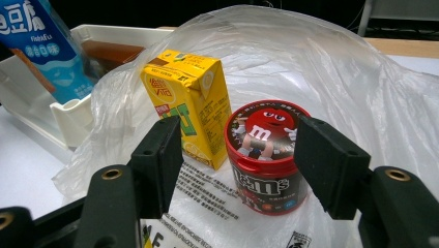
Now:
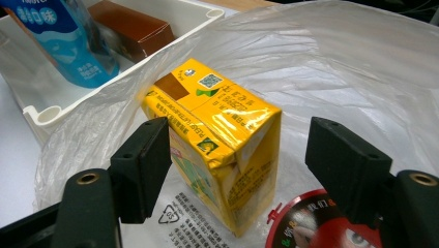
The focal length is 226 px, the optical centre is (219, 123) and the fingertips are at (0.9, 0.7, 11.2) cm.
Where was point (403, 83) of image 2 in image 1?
[292, 48]
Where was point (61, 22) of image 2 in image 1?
[63, 52]
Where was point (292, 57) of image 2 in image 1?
[230, 46]
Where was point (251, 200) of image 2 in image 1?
[217, 130]
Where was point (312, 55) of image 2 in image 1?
[241, 42]
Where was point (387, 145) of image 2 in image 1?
[306, 100]
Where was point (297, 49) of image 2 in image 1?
[231, 39]
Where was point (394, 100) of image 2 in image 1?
[293, 61]
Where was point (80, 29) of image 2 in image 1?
[77, 56]
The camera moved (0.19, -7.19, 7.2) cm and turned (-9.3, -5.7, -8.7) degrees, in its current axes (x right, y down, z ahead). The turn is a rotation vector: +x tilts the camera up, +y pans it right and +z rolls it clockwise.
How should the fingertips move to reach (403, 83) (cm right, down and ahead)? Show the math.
Match in image 1: (292, 48)
Lens distortion: small
Without the rotation = (292, 48) rotated by (9.3, 5.7, 8.7) degrees = (339, 16)
Parallax in y = 16 − 83 = -67 px
Pixels from centre = 16 − 123 = -107 px
Depth = (focal length × move down − pixels from centre × move ahead) ÷ parallax = (226 × (-7.19) − (-107) × 7.2) ÷ (-67) = (-1624.94 − (-770.4)) ÷ (-67) = -854.54 ÷ (-67) = 12.8 cm
Right of the camera ≈ 10.6 cm
Down from the camera ≈ -2.3 cm
Offset = (right, down, depth) − fingertips = (10.6, -2.3, 12.8) − (0.9, 0.7, 11.2) = (9.7, -3.0, 1.6) cm
Between the fingers? no
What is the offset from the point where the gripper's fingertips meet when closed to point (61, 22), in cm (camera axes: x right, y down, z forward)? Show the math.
Match in image 1: (63, 52)
Lens distortion: small
Without the rotation = (63, 52) rotated by (9.3, 5.7, 8.7) degrees = (99, -7)
Parallax in x = 99 − 61 = 38 px
Pixels from centre = 99 − 219 = -120 px
Depth = (focal length × move right − pixels from centre × move ahead) ÷ parallax = (226 × 0.19 − (-120) × 7.2) ÷ 38 = (42.94 − (-864)) ÷ 38 = 906.94 ÷ 38 = 23.9 cm
Right of the camera ≈ -16.8 cm
Down from the camera ≈ -10.9 cm
Offset = (right, down, depth) − fingertips = (-16.8, -10.9, 23.9) − (0.9, 0.7, 11.2) = (-17.7, -11.6, 12.7) cm
Between the fingers? no
